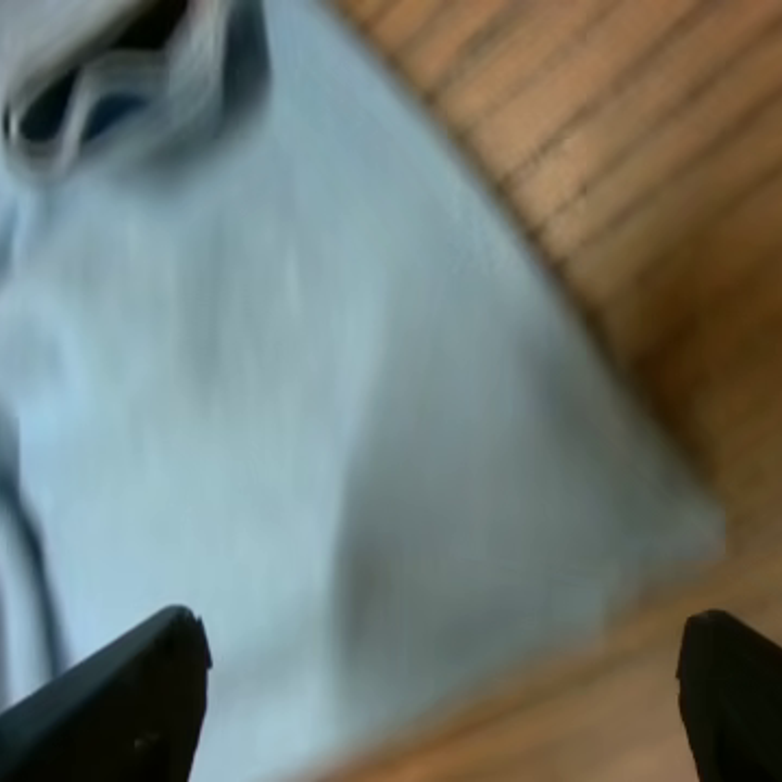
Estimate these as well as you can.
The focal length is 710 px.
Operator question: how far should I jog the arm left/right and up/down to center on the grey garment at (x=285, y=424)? left by 34 mm, up by 0 mm
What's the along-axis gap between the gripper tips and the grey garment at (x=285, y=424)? 64 mm
